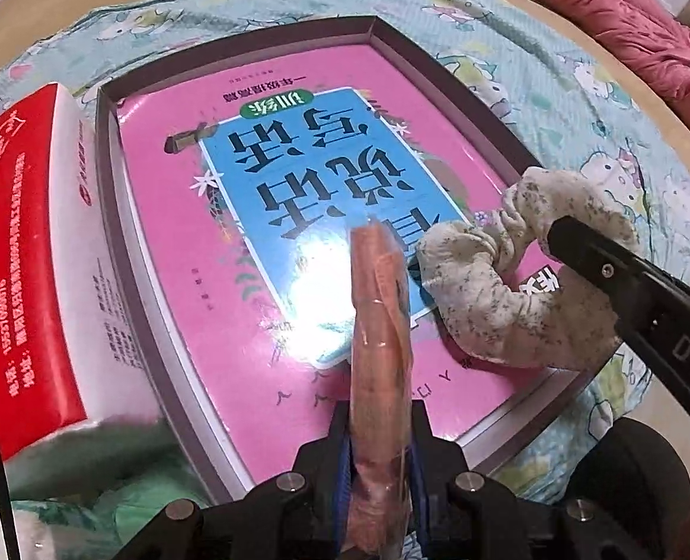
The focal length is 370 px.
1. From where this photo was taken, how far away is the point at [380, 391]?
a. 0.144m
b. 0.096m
b
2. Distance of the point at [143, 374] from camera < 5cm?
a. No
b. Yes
a
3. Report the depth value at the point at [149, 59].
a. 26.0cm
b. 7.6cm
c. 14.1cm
a
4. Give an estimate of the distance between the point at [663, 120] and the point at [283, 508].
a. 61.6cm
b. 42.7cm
a
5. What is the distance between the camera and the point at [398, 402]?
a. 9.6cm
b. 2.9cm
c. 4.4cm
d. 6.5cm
a
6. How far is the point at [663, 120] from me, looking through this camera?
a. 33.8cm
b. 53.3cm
a
